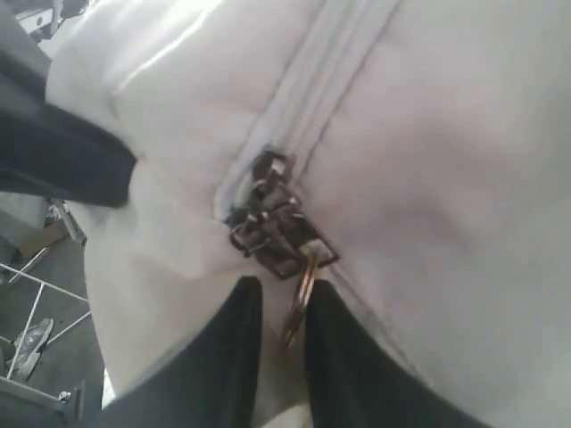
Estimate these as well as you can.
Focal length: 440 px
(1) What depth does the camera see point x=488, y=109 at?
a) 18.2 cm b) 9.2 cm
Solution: b) 9.2 cm
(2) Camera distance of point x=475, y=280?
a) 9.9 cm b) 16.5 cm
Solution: a) 9.9 cm
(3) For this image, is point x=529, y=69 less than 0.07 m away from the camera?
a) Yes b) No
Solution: b) No
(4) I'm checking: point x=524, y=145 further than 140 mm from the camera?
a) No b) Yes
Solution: a) No
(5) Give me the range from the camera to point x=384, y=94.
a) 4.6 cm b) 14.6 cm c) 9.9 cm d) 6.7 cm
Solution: c) 9.9 cm
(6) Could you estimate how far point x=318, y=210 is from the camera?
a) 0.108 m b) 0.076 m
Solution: a) 0.108 m
